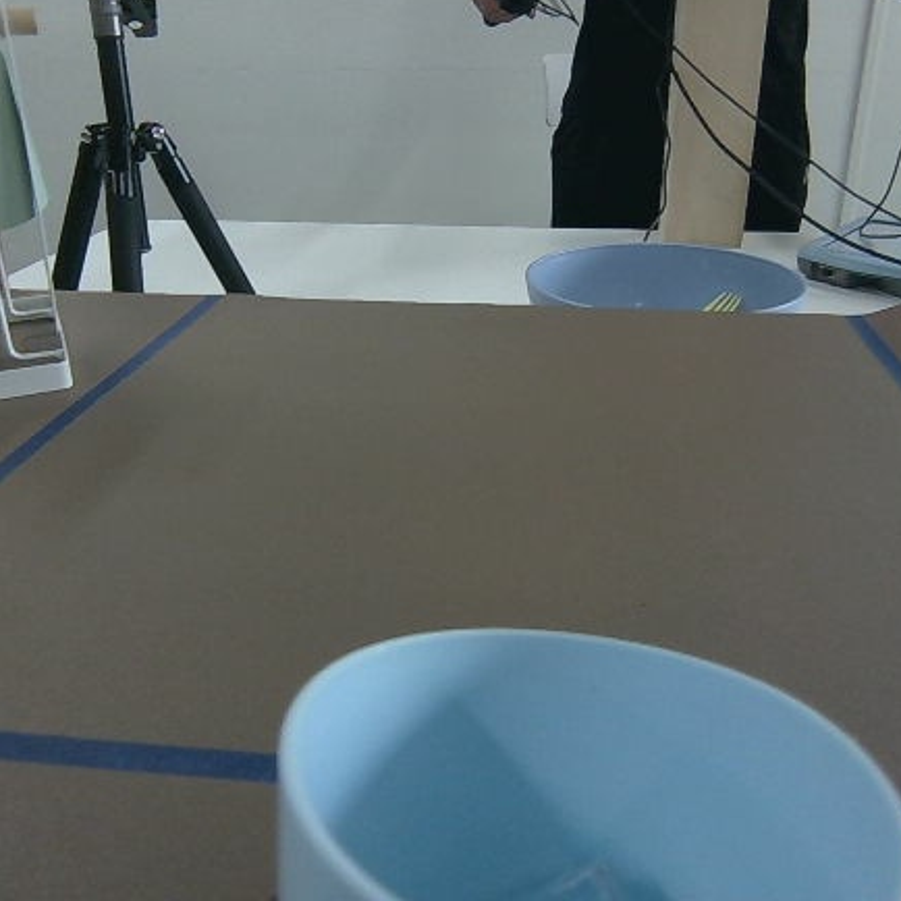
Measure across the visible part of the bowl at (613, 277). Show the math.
Actual span: about 19.6 cm
Edge pixels: (526, 277), (800, 277)
Span in the image = 800 - 526 = 274 px
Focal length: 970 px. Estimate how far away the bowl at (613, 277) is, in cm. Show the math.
Depth = focal length * actual span / span in the image = 970 * 19.6 / 274 = 69.4 cm
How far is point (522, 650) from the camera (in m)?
0.184
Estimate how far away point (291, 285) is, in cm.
101.8
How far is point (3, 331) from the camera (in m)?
0.487
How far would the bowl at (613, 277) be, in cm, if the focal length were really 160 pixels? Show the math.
Depth = focal length * actual span / span in the image = 160 * 19.6 / 274 = 11.4 cm
